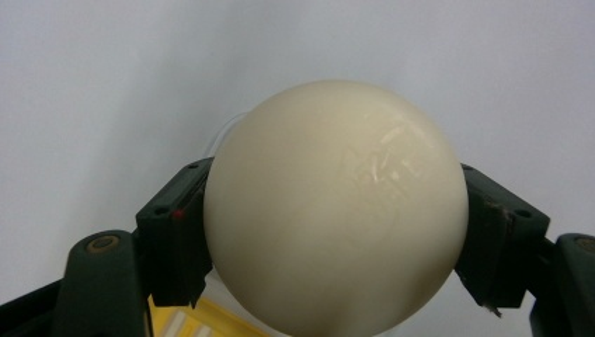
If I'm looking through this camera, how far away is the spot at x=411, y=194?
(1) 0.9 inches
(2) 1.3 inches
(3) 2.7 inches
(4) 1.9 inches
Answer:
3
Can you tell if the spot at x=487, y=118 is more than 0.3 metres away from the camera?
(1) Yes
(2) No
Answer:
2
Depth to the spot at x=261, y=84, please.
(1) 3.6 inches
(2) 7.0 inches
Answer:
2
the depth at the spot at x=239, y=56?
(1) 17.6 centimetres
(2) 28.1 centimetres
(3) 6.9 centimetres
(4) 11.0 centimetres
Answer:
1
